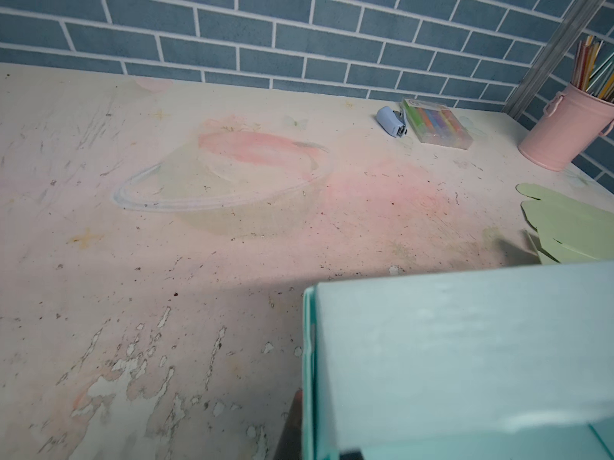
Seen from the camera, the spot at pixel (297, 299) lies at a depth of 0.227 meters.
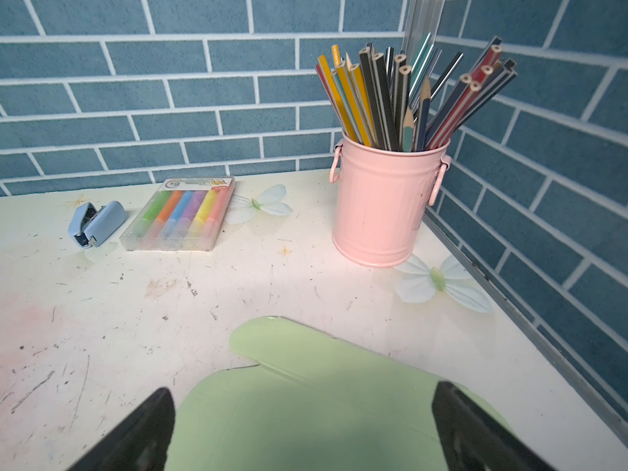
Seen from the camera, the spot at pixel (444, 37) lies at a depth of 0.383 meters.
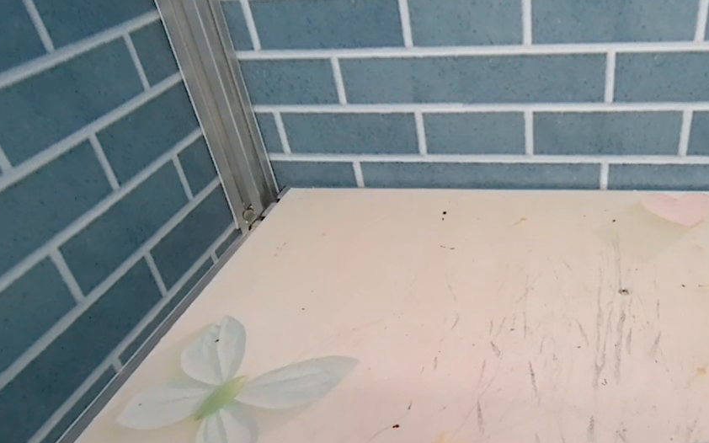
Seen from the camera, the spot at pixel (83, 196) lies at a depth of 0.424 meters.
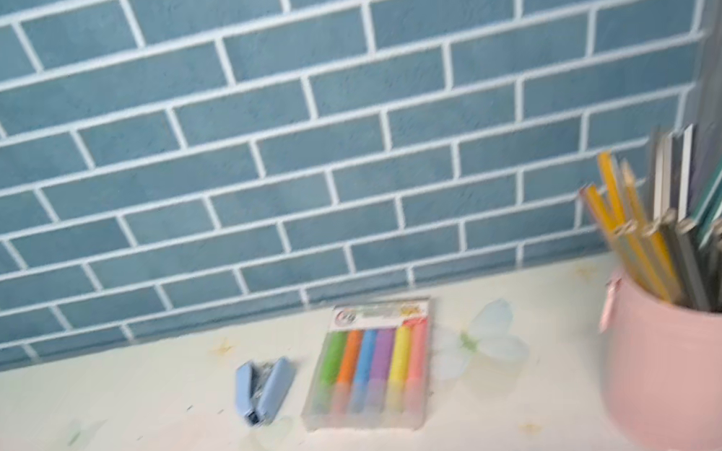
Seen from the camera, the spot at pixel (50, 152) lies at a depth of 0.492 meters.
